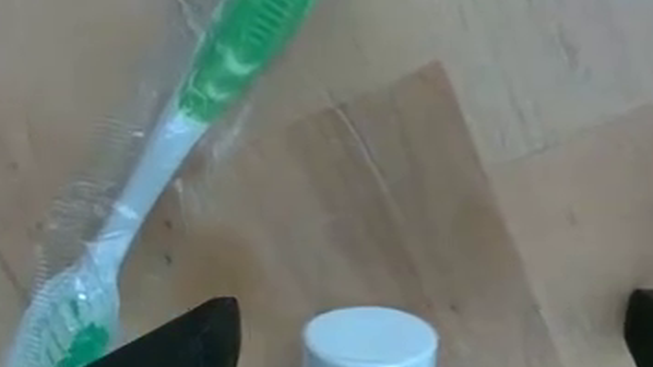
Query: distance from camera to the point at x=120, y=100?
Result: approximately 0.11 m
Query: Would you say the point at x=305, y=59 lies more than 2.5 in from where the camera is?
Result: yes
